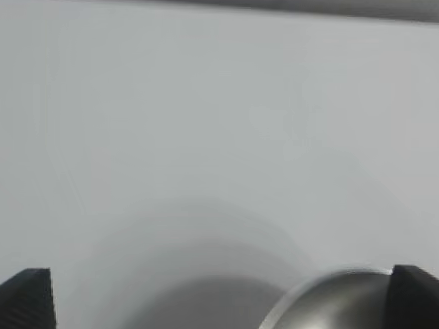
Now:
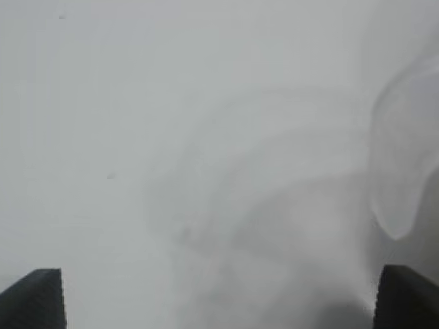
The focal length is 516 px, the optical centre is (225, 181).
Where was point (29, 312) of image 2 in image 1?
on the gripper
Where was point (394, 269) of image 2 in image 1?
on the gripper
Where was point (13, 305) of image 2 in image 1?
on the gripper
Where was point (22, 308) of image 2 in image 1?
on the gripper
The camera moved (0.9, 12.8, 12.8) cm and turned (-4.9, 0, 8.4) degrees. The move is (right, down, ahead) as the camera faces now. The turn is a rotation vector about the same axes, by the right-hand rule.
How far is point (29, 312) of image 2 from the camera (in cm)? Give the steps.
Same point in image 1: it moves with the camera, so can't triangulate
Depth by eye ≈ 10.3 cm
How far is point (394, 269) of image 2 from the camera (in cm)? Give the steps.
Same point in image 1: it moves with the camera, so can't triangulate
Depth by eye ≈ 11.7 cm
